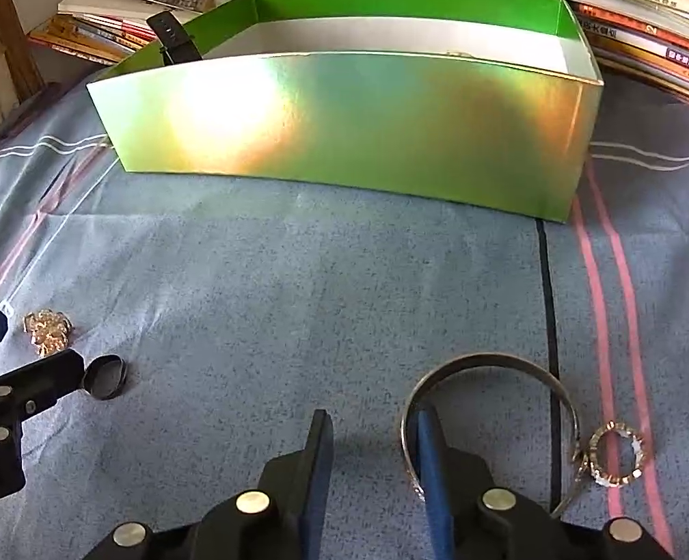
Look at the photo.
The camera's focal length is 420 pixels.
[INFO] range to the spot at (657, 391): 11.6 cm.
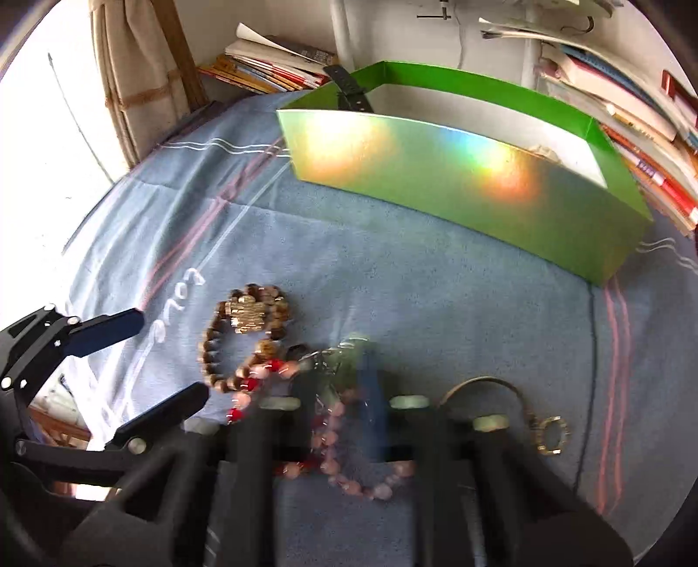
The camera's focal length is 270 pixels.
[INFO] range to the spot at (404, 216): 19.0 cm.
